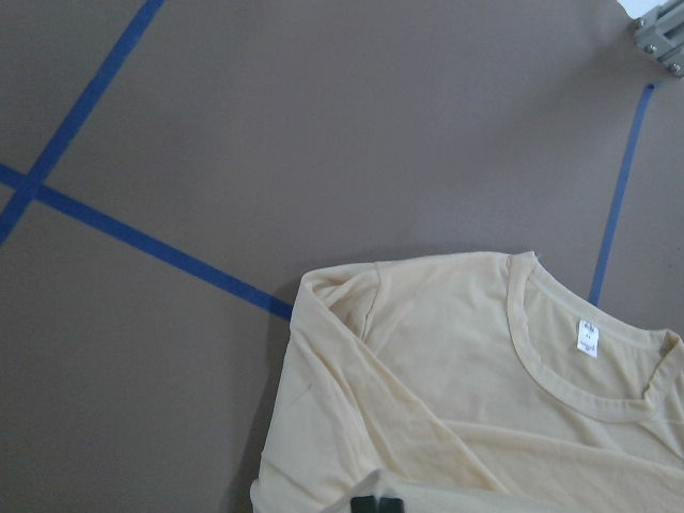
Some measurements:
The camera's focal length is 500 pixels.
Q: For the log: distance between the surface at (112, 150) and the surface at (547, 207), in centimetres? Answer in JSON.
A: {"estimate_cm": 33.0}
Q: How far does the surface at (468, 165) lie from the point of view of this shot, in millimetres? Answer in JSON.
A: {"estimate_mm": 393}
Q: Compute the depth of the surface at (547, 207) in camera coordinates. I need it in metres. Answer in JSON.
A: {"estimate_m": 0.412}
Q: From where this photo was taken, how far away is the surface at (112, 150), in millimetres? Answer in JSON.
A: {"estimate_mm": 306}
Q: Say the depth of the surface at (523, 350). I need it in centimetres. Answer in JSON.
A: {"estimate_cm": 37.9}
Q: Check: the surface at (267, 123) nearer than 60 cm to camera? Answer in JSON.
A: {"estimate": true}
